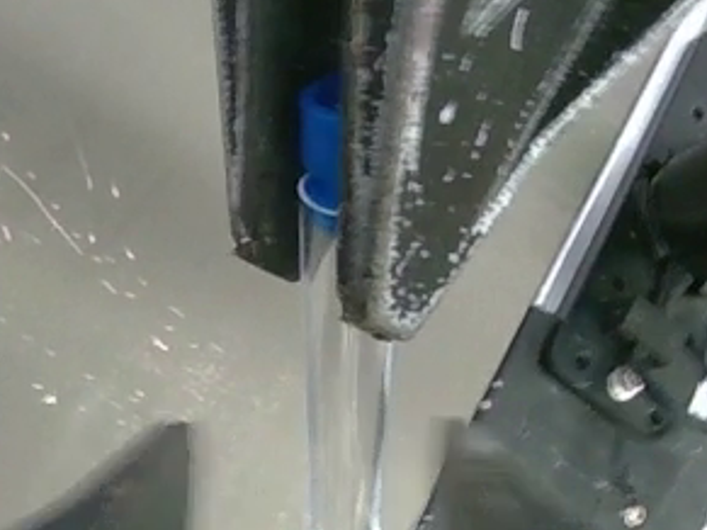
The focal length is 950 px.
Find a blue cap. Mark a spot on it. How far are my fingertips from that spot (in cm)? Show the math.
Where the fingertips would meet: pixel (312, 447), depth: about 14.9 cm
Blue cap: pixel (319, 98), depth: about 10.2 cm
Ahead = object depth - fingertip depth = 10.2 - 14.9 = -4.7 cm
Right of the fingertips: about 0.0 cm
Down from the fingertips: about -4.3 cm
Total distance = sqrt(ahead^2 + right^2 + down^2) = sqrt((-4.7)^2 + 0.0^2 + (-4.3)^2) = 6.4 cm
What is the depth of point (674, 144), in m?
0.423
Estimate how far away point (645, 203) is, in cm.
40.1
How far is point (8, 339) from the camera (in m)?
0.306
